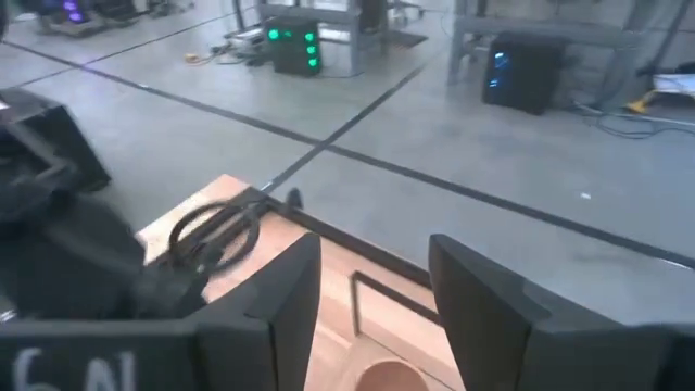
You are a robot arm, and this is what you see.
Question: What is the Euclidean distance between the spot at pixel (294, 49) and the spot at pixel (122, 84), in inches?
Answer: ~69.3in

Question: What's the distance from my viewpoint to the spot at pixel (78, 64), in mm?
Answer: It's 4003mm away.

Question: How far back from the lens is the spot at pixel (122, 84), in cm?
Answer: 347.6cm.

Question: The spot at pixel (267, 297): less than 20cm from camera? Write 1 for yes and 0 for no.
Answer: 1

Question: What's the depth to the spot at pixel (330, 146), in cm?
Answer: I'd say 243.6cm.

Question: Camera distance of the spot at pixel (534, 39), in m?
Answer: The camera is 2.500m from the spot at pixel (534, 39).

